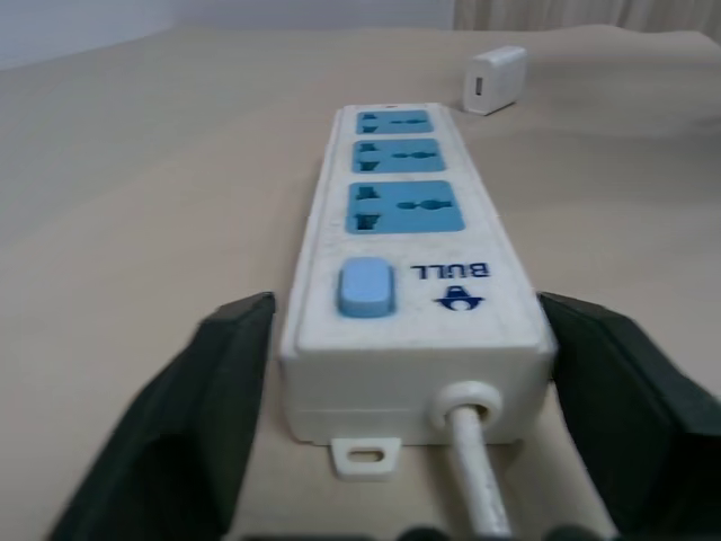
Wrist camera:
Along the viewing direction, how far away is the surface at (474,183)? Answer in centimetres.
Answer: 14.6 centimeters.
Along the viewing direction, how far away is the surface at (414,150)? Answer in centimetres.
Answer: 17.2 centimeters.
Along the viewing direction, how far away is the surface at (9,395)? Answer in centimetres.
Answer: 11.8 centimeters.
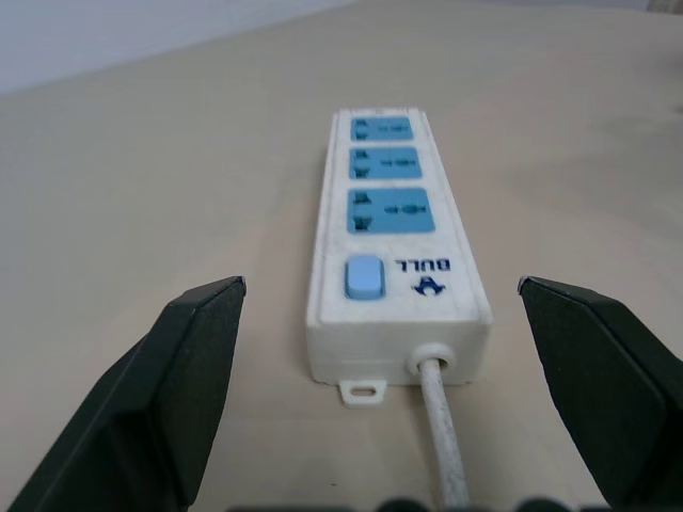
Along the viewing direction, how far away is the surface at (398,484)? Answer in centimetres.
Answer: 11.9 centimeters.
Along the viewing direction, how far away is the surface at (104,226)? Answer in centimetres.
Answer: 22.8 centimeters.
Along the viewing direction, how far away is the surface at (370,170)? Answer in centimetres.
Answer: 18.7 centimeters.
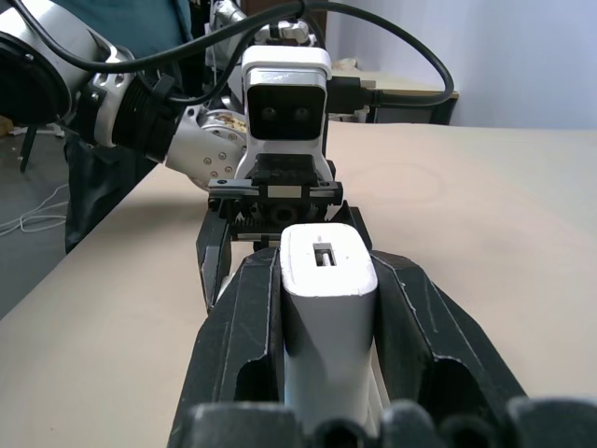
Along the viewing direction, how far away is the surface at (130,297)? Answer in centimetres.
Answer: 21.0 centimeters.
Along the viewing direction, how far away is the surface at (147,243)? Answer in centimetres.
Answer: 26.4 centimeters.
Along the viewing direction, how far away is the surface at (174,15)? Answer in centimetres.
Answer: 91.1 centimeters.
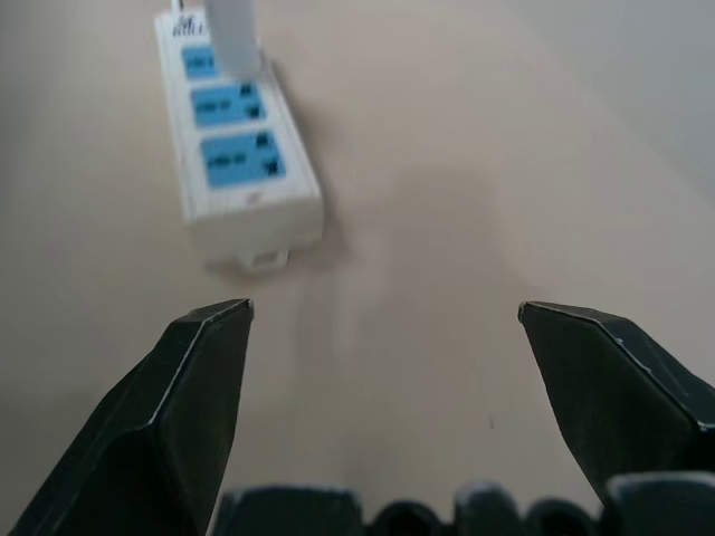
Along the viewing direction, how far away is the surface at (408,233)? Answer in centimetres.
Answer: 24.0 centimeters.
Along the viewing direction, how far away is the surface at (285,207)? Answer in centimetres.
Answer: 19.4 centimeters.
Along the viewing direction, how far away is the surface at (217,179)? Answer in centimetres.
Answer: 19.3 centimeters.
